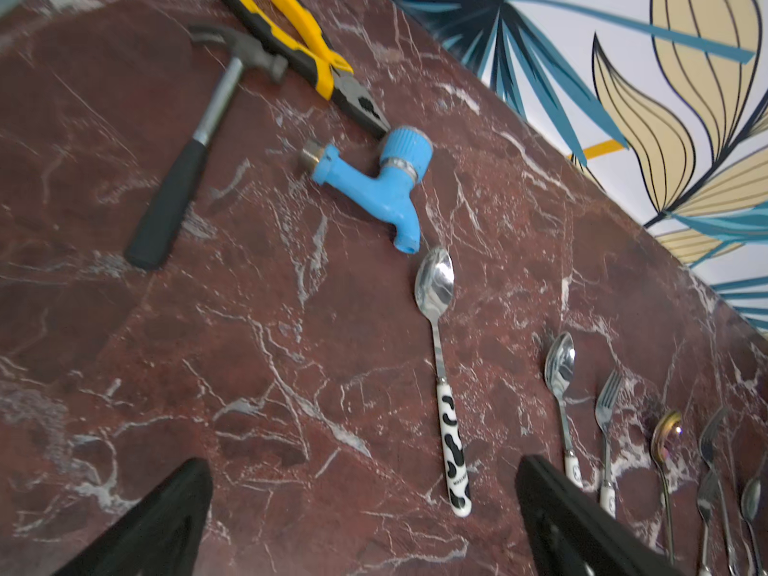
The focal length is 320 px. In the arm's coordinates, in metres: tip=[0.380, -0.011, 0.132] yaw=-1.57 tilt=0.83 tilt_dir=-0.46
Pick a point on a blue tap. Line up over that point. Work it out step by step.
Blue tap: pixel (381, 195)
Spot straight below the gripper: (278, 420)
Offset right in the image ~ 0.062 m
Offset up in the image ~ 0.148 m
Image right, in the arm's axes = (cos(yaw), sin(yaw)) = (cos(-1.57), sin(-1.57)) = (0.001, -1.000)
Image up, in the arm's axes = (-sin(yaw), cos(yaw)) = (1.000, 0.001)
Move = offset right * image right + offset up * image up = 0.062 * (0.001, -1.000) + 0.148 * (1.000, 0.001) = (0.148, -0.062) m
Goal = tip + move = (0.380, -0.011) + (0.148, -0.062) = (0.528, -0.073) m
Length of the move = sqrt(0.148**2 + (-0.062)**2) = 0.160 m
Lined up already (within 0.02 m)? 0.160 >= 0.02, so no
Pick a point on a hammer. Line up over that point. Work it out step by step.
Hammer: pixel (161, 221)
Spot straight below the gripper: (278, 420)
Offset right in the image ~ -0.076 m
Offset up in the image ~ 0.108 m
Image right, in the arm's axes = (cos(yaw), sin(yaw)) = (cos(-1.57), sin(-1.57)) = (0.001, -1.000)
Image up, in the arm's axes = (-sin(yaw), cos(yaw)) = (1.000, 0.001)
Move = offset right * image right + offset up * image up = -0.076 * (0.001, -1.000) + 0.108 * (1.000, 0.001) = (0.108, 0.076) m
Goal = tip + move = (0.380, -0.011) + (0.108, 0.076) = (0.488, 0.065) m
Length of the move = sqrt(0.108**2 + 0.076**2) = 0.132 m
Lined up already (within 0.02 m)? 0.132 >= 0.02, so no
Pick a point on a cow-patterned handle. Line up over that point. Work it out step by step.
Cow-patterned handle: pixel (455, 464)
Spot straight below the gripper: (278, 420)
Offset right in the image ~ 0.122 m
Offset up in the image ~ -0.032 m
Image right, in the arm's axes = (cos(yaw), sin(yaw)) = (cos(-1.57), sin(-1.57)) = (0.001, -1.000)
Image up, in the arm's axes = (-sin(yaw), cos(yaw)) = (1.000, 0.001)
Move = offset right * image right + offset up * image up = 0.122 * (0.001, -1.000) + (-0.032) * (1.000, 0.001) = (-0.032, -0.122) m
Goal = tip + move = (0.380, -0.011) + (-0.032, -0.122) = (0.348, -0.133) m
Length of the move = sqrt((-0.032)**2 + (-0.122)**2) = 0.126 m
Lined up already (within 0.02 m)? 0.126 >= 0.02, so no
